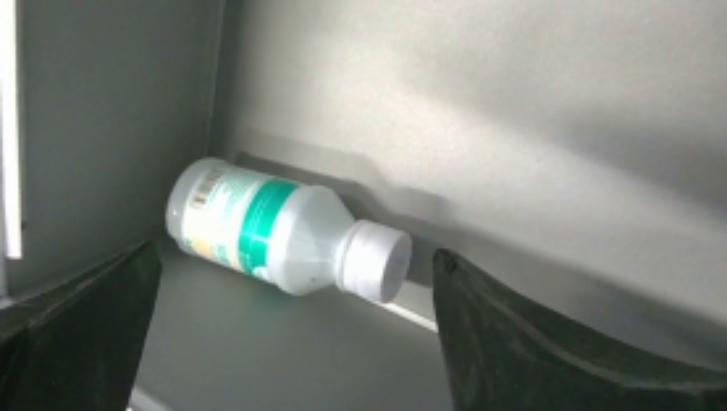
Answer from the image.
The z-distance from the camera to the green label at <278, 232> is 8.1 inches.
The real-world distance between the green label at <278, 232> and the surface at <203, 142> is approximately 3.4 inches.
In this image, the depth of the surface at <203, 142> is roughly 10.4 inches.
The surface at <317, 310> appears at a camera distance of 9.2 inches.
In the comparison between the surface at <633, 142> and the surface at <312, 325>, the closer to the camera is the surface at <633, 142>.
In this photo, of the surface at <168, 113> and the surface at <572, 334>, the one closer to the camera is the surface at <572, 334>.
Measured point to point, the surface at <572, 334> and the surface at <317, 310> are 6.1 inches apart.
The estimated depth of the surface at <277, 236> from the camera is 8.2 inches.
